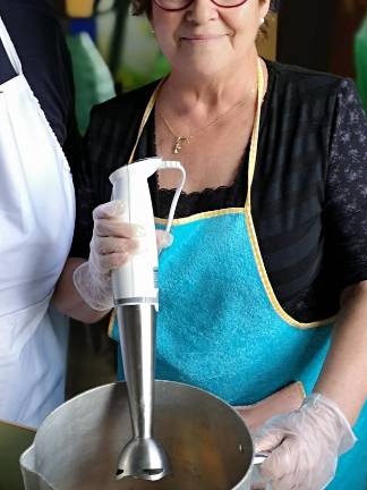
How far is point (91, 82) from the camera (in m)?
1.73
